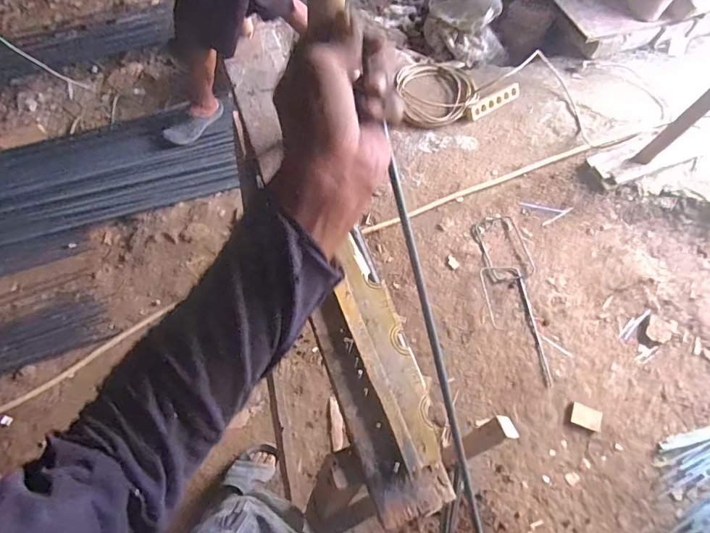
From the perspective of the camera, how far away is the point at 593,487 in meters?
1.453

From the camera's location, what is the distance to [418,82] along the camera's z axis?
7.094 feet

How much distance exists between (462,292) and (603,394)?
0.596 metres

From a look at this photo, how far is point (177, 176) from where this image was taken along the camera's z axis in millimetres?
2004

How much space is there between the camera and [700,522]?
4.494 feet

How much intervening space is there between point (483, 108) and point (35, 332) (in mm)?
2152

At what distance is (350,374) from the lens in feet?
2.383

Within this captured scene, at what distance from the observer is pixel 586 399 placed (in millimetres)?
1538

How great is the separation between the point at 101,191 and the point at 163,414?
2.053 m

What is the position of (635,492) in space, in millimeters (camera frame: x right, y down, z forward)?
(913, 738, 1444)

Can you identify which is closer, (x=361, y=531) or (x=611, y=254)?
(x=361, y=531)

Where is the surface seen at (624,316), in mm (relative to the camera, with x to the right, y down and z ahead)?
(1030, 193, 1695)

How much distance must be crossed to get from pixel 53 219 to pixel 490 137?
79.40 inches

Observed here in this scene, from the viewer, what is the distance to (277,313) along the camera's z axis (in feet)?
0.926

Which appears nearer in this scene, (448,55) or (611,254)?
(611,254)

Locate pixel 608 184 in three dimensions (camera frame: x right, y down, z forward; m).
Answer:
(1.128, -0.366, 1.974)

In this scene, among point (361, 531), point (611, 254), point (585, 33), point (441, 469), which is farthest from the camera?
point (585, 33)

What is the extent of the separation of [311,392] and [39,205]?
1.522 meters

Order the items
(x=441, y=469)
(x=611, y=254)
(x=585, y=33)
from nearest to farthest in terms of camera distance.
(x=441, y=469), (x=611, y=254), (x=585, y=33)

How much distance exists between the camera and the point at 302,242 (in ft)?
0.887

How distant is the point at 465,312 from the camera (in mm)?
1648

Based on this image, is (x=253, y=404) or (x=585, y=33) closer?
(x=253, y=404)

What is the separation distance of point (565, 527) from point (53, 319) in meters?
1.961
